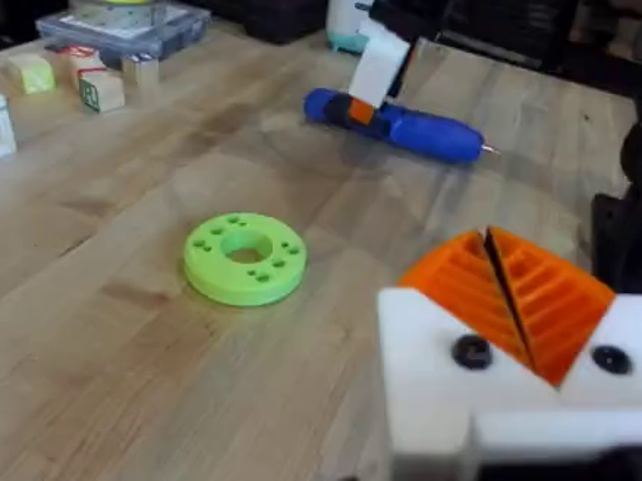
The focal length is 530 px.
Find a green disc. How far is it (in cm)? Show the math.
Pixel: (245, 251)
Opposite edges: (185, 259), (305, 259)
Size in the image = 305 − 185 = 120 px
Real size ≈ 8.5 cm
Depth = focal length × real size ÷ size in the image = 530 × 8.5 ÷ 120 = 37.5 cm
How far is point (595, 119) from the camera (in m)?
0.783
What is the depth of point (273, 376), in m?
0.331
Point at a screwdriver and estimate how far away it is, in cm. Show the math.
Pixel: (437, 137)
Opposite edges: (395, 145), (406, 108)
Size in the image = √((406 − 395)² + (145 − 108)²) = 39 px
Real size ≈ 4.1 cm
Depth = focal length × real size ÷ size in the image = 530 × 4.1 ÷ 39 = 55.7 cm
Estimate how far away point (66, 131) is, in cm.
51.4
